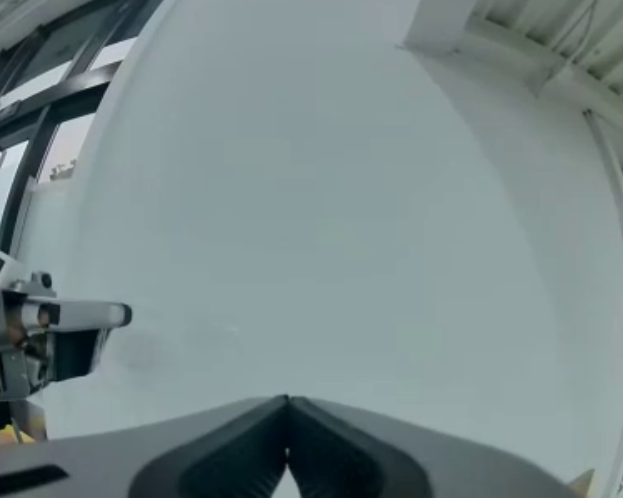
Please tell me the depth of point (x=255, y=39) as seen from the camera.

Roughly 78.3 centimetres.

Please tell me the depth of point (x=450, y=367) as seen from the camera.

Roughly 54.6 centimetres.

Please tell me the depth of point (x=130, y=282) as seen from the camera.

Roughly 56.1 centimetres.

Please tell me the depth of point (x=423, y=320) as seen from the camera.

Roughly 57.2 centimetres.

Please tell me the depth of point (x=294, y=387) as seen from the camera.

Roughly 52.1 centimetres.

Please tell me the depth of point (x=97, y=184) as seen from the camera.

Roughly 62.2 centimetres.

